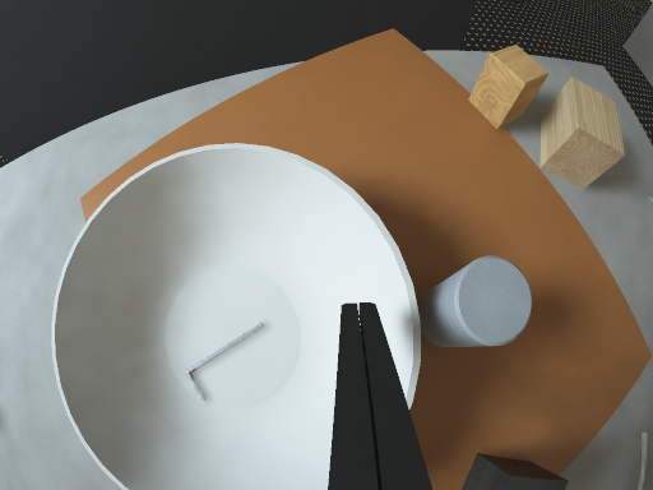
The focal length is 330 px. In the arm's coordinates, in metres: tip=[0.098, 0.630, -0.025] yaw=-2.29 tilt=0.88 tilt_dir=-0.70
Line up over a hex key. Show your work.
Hex key: pixel (217, 354)
Where the gripper would land if lowered vertically: (353, 316)
Offset right in the picture ≈ -0.071 m
Offset up in the picture ≈ -0.019 m
Picture right, in the arm's axes = (cos(yaw), sin(yaw)) = (cos(-2.29), sin(-2.29)) = (-0.659, -0.752)
Picture up, in the arm's axes = (-sin(yaw), cos(yaw)) = (0.752, -0.659)
Move = offset right × picture right + offset up × picture up = -0.071 × (-0.659, -0.752) + (-0.019) × (0.752, -0.659) = (0.033, 0.066) m
New position = tip + move = (0.098, 0.630) + (0.033, 0.066) = (0.131, 0.696) m
Length of the move = √(0.033² + 0.066²) = 0.074 m
Lined up already (within 0.02 m)? 0.074 ≥ 0.02, so no
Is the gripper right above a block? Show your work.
Block: pixel (506, 86)
Where the gripper would land if lowered vertically: (353, 316)
Offset right in the picture ≈ 0.107 m
Offset up in the picture ≈ 0.132 m
Picture right, in the arm's axes = (cos(yaw), sin(yaw)) = (cos(-2.29), sin(-2.29)) = (-0.659, -0.752)
Picture up, in the arm's axes = (-sin(yaw), cos(yaw)) = (0.752, -0.659)
Move = offset right × picture right + offset up × picture up = 0.107 × (-0.659, -0.752) + 0.132 × (0.752, -0.659) = (0.029, -0.167) m
New position = tip + move = (0.098, 0.630) + (0.029, -0.167) = (0.127, 0.463) m
Length of the move = √(0.029² + (-0.167)²) = 0.169 m
Lined up (within 0.02 m)? 0.169 ≥ 0.02, so no
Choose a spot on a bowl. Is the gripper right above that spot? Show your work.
Bowl: pixel (205, 289)
Where the gripper would land if lowered vertically: (353, 316)
Offset right in the picture ≈ -0.080 m
Offset up in the picture ≈ 0.017 m
Picture right, in the arm's axes = (cos(yaw), sin(yaw)) = (cos(-2.29), sin(-2.29)) = (-0.659, -0.752)
Picture up, in the arm's axes = (-sin(yaw), cos(yaw)) = (0.752, -0.659)
Move = offset right × picture right + offset up × picture up = -0.080 × (-0.659, -0.752) + 0.017 × (0.752, -0.659) = (0.066, 0.049) m
New position = tip + move = (0.098, 0.630) + (0.066, 0.049) = (0.164, 0.679) m
Length of the move = √(0.066² + 0.049²) = 0.082 m
Lined up (within 0.02 m)? 0.082 ≥ 0.02, so no
